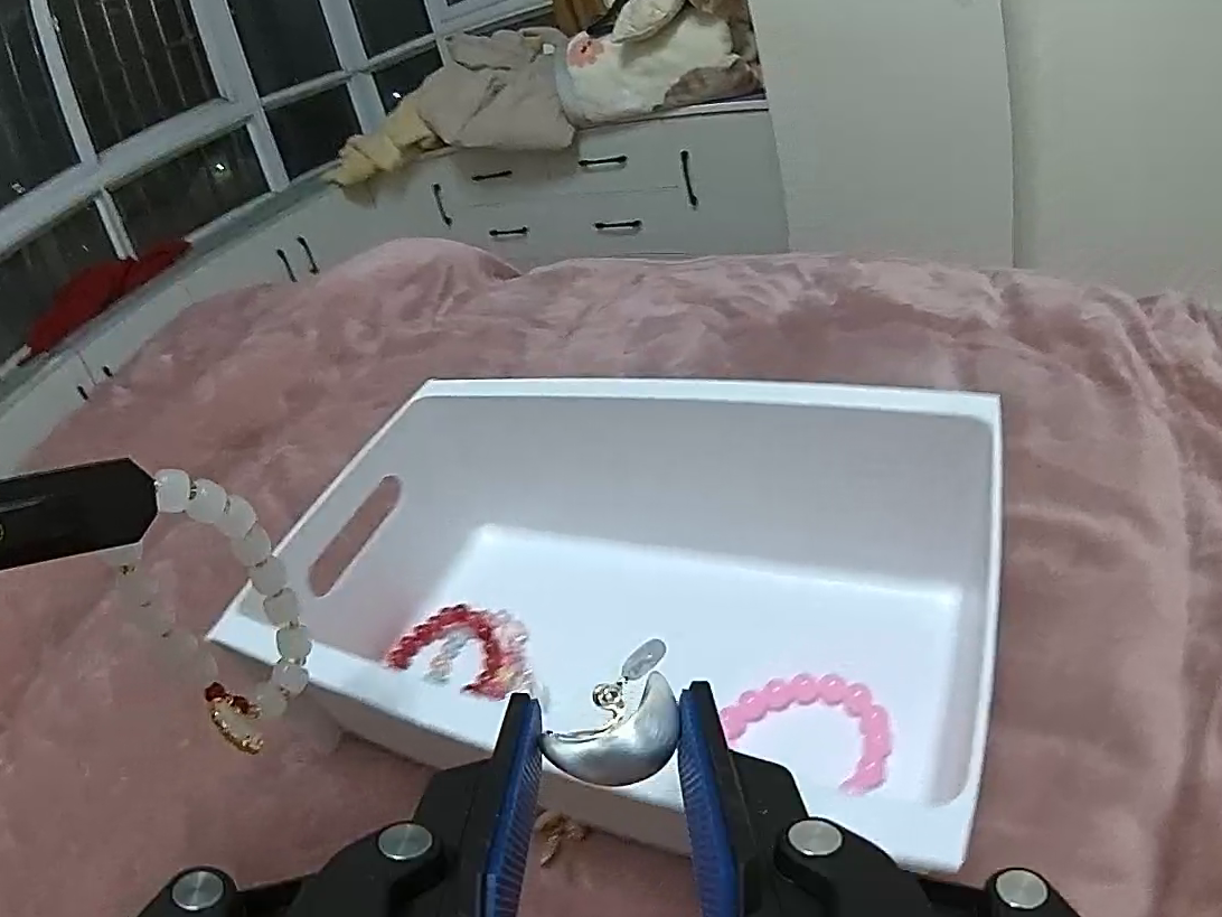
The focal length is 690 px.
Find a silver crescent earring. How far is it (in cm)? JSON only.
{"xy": [633, 746], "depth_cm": 11.1}
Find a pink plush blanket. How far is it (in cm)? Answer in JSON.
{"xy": [1181, 458], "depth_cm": 28.5}
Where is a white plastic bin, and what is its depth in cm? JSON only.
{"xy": [764, 529], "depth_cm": 31.6}
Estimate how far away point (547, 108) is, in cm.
137.1
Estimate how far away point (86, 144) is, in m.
1.467
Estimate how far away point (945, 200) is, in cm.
86.1
